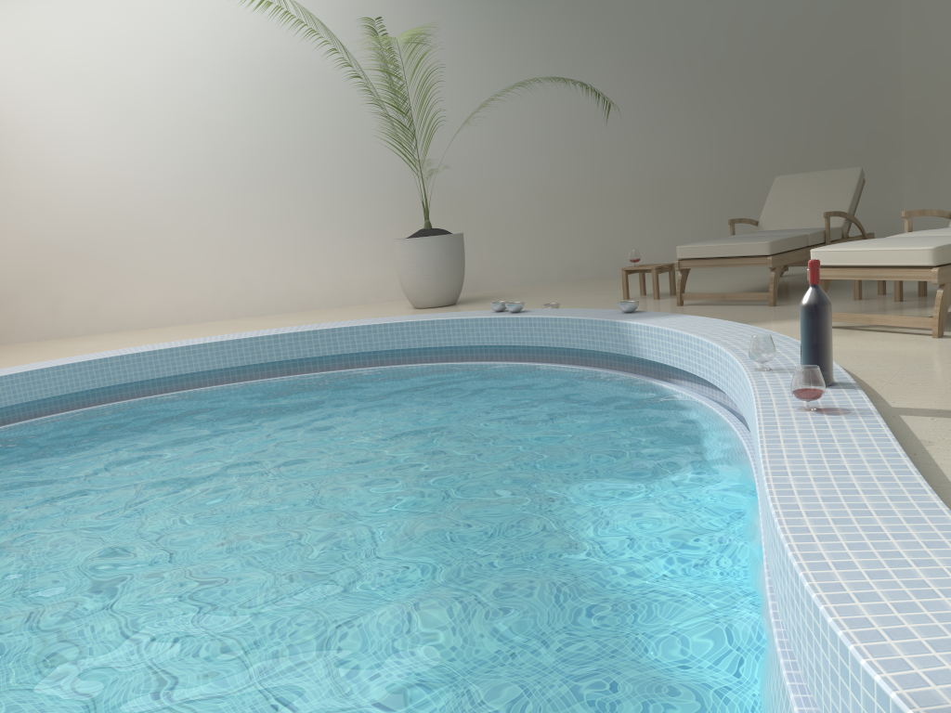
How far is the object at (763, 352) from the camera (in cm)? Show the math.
Opposite edges: (761, 333), (762, 371)
True span ≈ 14.4 cm
Apparent span = √((762 − 761)² + (371 − 333)²) = 38 px
Focal length ≈ 820 px
Distance = focal length × true span / apparent span = 820 × 14.4 / 38 = 310.7 cm
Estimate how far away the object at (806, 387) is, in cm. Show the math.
Opposite edges: (808, 365), (808, 410)
True span ≈ 14.0 cm
Apparent span = 410 − 365 = 45 px
Distance = focal length × true span / apparent span = 820 × 14.0 / 45 = 255.1 cm
